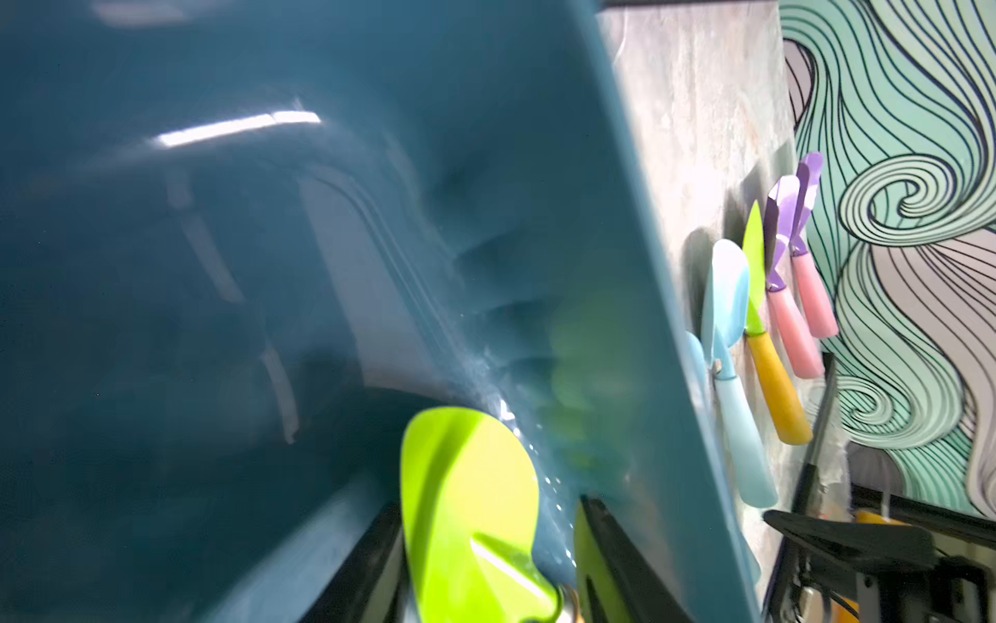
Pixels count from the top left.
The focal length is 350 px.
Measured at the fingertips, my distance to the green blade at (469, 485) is 0.016 meters.
